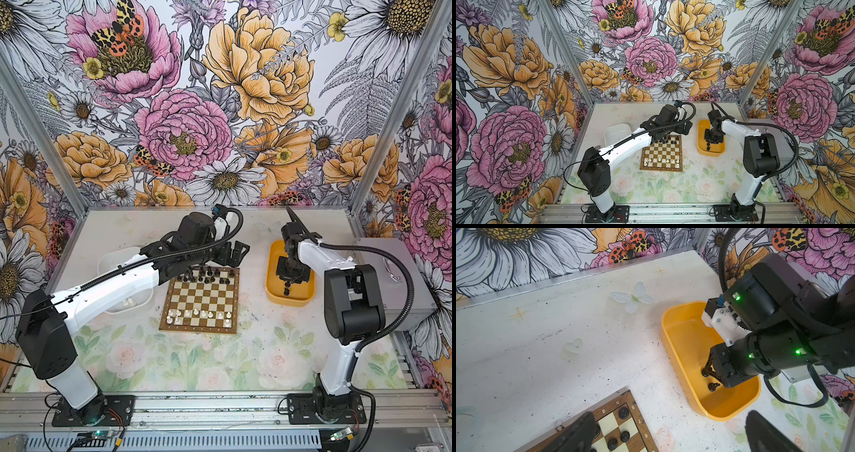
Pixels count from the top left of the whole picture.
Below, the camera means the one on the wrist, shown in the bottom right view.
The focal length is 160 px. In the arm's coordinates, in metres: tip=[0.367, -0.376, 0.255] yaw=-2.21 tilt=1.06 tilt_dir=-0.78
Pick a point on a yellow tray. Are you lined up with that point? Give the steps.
Yellow tray: pixel (666, 333)
Going straight down, the gripper lands at: (639, 435)
Gap right in the image ≈ 0.034 m
Gap up in the image ≈ 0.170 m
Image right, in the arm's axes = (cos(yaw), sin(yaw)) = (cos(-2.21), sin(-2.21)) = (-0.597, -0.803)
Image up, in the arm's axes = (-sin(yaw), cos(yaw)) = (0.803, -0.597)
Move = gap right × image right + gap up × image up = 0.034 × (-0.597, -0.803) + 0.170 × (0.803, -0.597) = (0.116, -0.129) m
Target = tip + move = (0.367, -0.376) + (0.116, -0.129) = (0.483, -0.505) m
Length of the move = √(0.116² + (-0.129)²) = 0.173 m
Lined up (within 0.02 m)? 0.173 ≥ 0.02, so no
